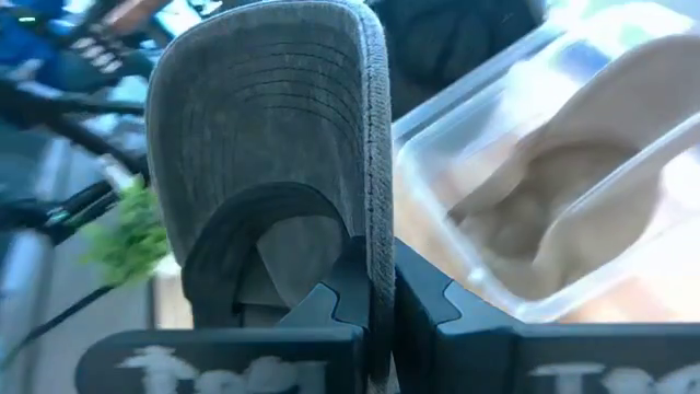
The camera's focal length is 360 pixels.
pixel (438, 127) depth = 34.0 centimetres
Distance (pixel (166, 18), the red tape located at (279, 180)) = not in frame
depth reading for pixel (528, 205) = 38.4 centimetres
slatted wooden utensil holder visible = N
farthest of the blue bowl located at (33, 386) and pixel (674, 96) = not in frame
